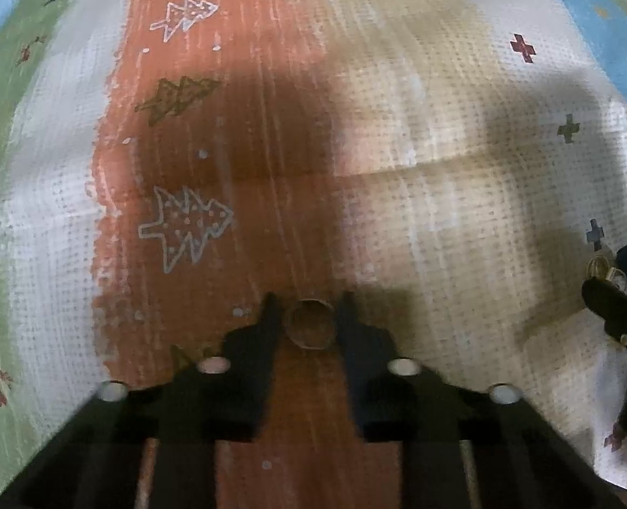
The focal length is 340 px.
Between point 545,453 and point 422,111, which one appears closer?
point 545,453

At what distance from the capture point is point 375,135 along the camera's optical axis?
0.129m

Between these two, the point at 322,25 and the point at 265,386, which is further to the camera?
the point at 322,25

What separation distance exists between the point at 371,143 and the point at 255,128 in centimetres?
4.8

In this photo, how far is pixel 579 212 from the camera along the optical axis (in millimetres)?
122

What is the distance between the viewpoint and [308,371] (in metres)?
0.115

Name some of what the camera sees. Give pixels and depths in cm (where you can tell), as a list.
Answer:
- round brown bangle (311, 325)
- patterned cloth (357, 109): 13.1 cm

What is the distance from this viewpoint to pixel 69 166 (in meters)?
0.124

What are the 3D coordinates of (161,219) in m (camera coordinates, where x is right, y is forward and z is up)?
(-0.061, 0.124, 0.013)

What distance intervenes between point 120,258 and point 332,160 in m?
0.095

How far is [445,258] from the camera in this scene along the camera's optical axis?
4.81 inches

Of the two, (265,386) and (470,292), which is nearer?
(265,386)

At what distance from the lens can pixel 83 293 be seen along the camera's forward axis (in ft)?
0.382

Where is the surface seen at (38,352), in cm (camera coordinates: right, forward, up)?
(-12.7, 11.2, -5.0)

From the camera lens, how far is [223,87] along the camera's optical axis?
5.21 inches

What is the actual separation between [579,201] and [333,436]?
0.150m

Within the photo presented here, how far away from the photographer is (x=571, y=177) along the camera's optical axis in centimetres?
12.4
